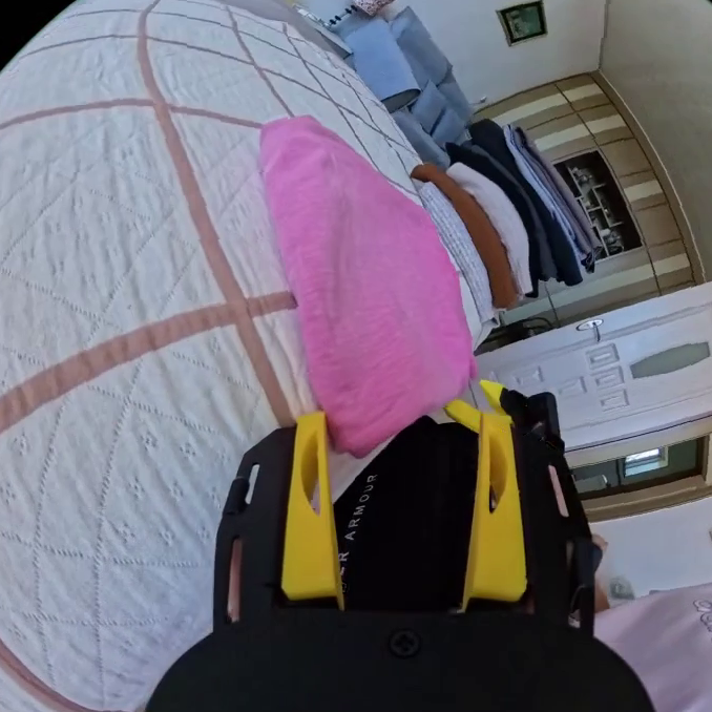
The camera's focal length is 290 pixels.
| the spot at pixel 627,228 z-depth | 245.4 centimeters. |
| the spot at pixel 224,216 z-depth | 17.5 centimeters. |
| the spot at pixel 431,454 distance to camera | 40.2 centimeters. |
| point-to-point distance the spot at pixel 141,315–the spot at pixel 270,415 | 8.4 centimeters. |
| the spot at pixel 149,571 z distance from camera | 8.4 centimeters. |
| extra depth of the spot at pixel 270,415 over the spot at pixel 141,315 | 4.0 centimeters. |
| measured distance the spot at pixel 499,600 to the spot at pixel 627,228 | 431.4 centimeters. |
